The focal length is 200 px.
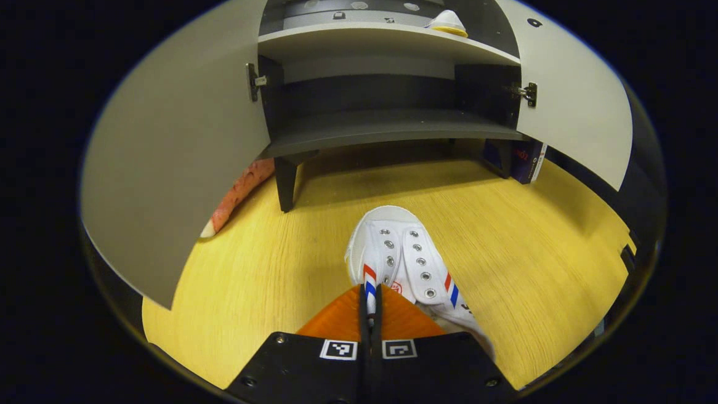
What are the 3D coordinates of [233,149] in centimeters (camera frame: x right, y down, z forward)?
(-11.4, -5.3, 14.4)

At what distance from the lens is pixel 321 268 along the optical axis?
220 mm

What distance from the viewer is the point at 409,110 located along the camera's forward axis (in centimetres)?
39.0

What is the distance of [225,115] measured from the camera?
0.124 meters

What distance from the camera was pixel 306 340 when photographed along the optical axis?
64 mm

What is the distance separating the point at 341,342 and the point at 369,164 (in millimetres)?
396

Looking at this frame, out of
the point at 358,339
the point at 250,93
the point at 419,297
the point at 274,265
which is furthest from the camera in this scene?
the point at 274,265

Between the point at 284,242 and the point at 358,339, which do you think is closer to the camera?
the point at 358,339

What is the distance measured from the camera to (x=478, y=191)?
0.314 meters

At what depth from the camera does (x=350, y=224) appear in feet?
0.913

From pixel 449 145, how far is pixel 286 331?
58.8 cm

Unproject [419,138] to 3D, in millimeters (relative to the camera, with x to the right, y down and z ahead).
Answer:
(81, -99, 245)

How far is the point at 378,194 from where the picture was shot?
332 mm

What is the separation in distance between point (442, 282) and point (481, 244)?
0.125m

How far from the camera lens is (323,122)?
1.063 feet

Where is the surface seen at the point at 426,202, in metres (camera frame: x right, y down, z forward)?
(0.108, 0.002, 0.302)

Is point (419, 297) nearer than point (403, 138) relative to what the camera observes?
Yes

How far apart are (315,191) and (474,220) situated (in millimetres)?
277

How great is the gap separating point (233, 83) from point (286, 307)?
26.4cm

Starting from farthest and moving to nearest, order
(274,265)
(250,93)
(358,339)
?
(274,265)
(250,93)
(358,339)

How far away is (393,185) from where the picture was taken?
34.9 cm

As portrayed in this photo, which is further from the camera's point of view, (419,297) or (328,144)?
(328,144)

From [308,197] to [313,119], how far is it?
0.626 feet
